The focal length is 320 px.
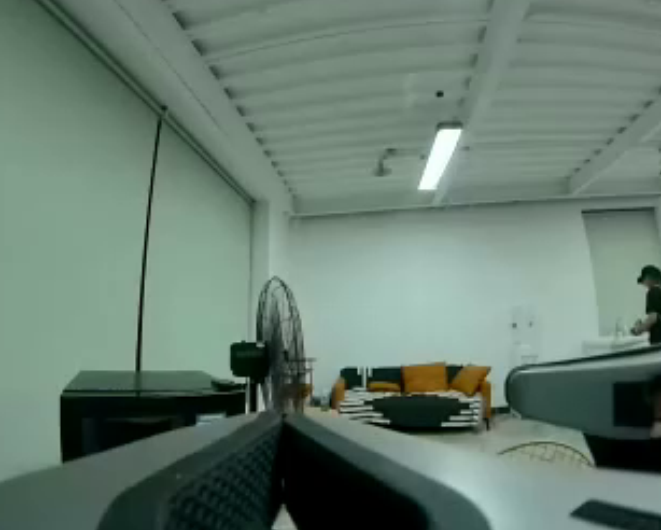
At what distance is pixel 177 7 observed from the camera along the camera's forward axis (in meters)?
1.429

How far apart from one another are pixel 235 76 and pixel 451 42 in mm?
1507

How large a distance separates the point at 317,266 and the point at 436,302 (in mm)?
1559

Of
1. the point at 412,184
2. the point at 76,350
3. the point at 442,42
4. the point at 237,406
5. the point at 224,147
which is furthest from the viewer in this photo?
the point at 412,184

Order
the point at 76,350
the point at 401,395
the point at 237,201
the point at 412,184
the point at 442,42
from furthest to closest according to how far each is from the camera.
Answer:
the point at 412,184, the point at 401,395, the point at 237,201, the point at 442,42, the point at 76,350

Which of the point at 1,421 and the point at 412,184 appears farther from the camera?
the point at 412,184

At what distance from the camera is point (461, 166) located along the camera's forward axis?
3.593 meters

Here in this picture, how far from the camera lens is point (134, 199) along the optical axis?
1602mm

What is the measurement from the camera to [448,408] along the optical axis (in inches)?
130.66

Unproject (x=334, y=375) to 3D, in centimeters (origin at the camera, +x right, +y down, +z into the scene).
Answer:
(7.3, 138.3, 398.0)

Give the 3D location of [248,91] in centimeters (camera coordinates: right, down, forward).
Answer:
(-59.7, -133.6, 223.9)

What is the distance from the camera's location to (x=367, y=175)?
12.404 ft

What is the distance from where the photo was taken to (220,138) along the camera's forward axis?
2.338m

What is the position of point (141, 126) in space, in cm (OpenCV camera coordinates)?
(-112.4, -84.7, 164.9)

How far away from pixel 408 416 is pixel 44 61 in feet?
13.236

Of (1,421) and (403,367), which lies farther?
(403,367)

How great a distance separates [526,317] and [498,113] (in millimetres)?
2504

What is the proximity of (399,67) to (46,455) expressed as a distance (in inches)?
117.29

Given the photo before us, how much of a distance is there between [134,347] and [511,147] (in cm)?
378.0

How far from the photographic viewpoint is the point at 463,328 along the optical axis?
3.925 meters

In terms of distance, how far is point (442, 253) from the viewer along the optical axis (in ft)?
13.518

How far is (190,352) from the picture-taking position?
210.8 cm

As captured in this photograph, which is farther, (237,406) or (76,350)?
(76,350)
